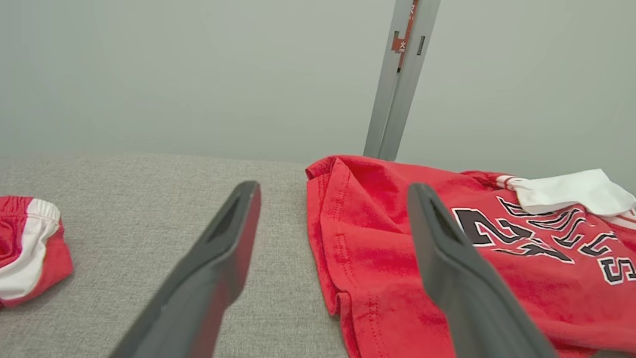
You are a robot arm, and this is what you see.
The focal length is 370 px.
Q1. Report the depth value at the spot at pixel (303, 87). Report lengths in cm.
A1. 69.3 centimeters

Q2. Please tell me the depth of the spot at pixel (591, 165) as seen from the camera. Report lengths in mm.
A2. 839 millimeters

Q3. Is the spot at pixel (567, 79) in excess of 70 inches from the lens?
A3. Nope

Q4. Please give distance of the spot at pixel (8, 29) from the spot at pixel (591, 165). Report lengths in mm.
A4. 1202 millimeters

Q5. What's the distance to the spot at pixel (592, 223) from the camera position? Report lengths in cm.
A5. 37.2 centimeters

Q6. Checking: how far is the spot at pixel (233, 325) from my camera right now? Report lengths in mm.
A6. 233 millimeters

